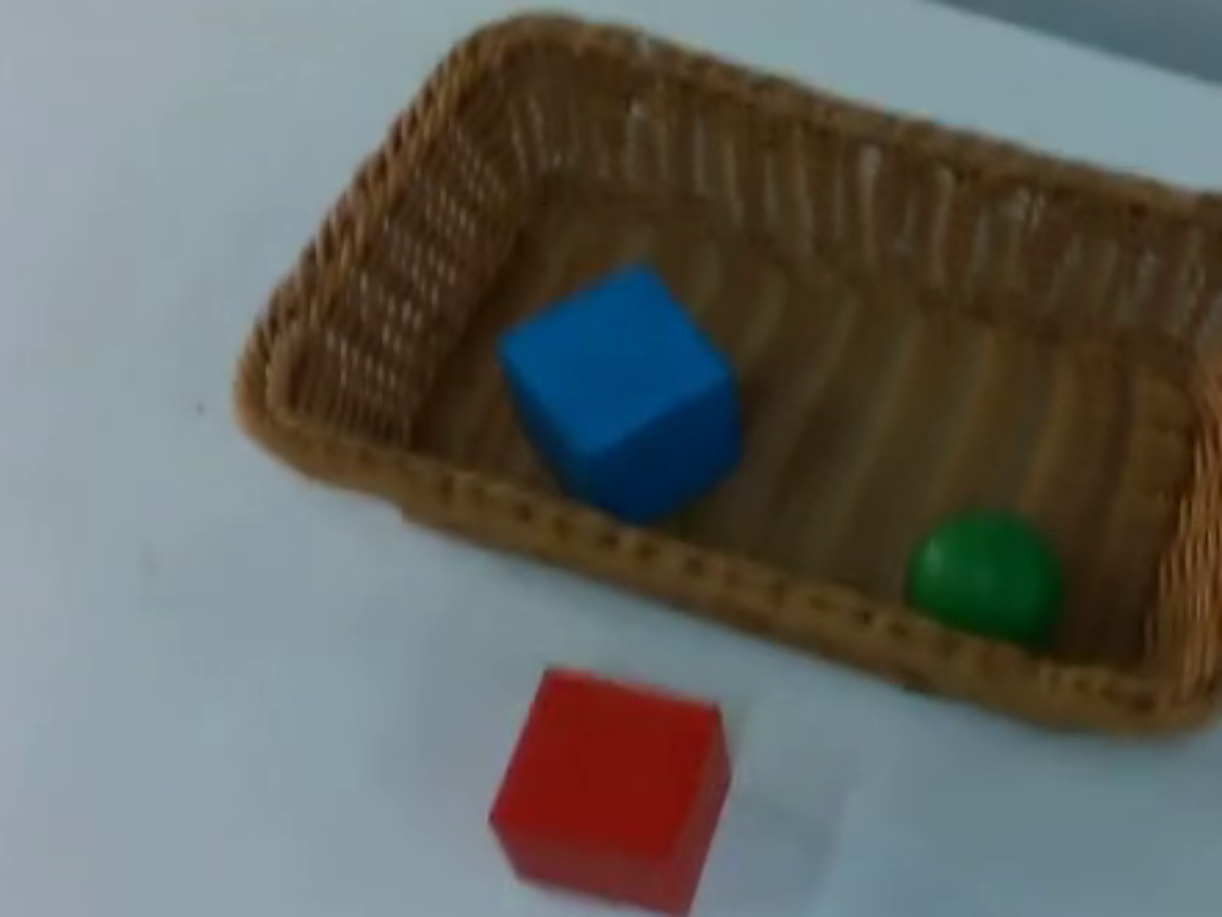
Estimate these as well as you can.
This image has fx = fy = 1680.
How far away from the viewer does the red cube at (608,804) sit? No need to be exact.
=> 43cm
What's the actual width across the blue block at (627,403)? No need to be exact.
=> 6cm
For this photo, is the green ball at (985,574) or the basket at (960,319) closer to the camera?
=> the green ball
